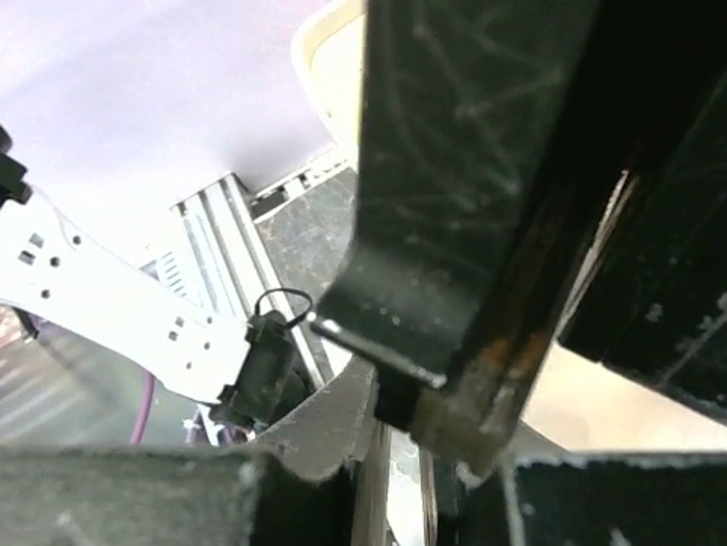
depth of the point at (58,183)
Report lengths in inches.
Approximately 26.1 in.

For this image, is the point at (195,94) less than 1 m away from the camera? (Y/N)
Y

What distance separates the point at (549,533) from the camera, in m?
0.034 m.

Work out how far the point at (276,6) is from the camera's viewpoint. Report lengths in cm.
That's 60.6 cm.

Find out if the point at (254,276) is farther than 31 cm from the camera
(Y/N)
Y

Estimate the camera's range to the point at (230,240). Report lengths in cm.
It's roughly 70.5 cm from the lens.

